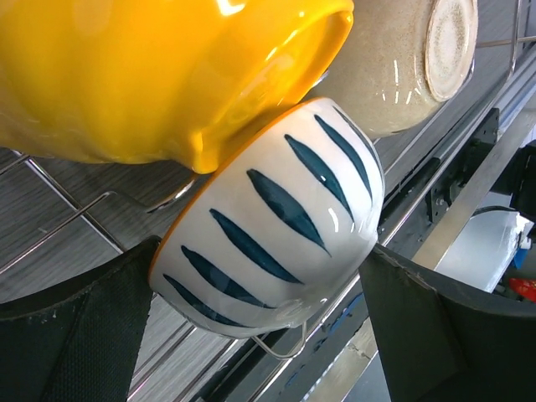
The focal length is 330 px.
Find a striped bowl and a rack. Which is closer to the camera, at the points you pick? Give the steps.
Striped bowl: at (278, 229), depth ≈ 9.4 cm
Rack: at (168, 349), depth ≈ 22.1 cm
Depths: 9.4 < 22.1
Closer to the camera: striped bowl
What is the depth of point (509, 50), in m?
0.462
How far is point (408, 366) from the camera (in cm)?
10.0
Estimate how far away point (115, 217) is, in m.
0.173
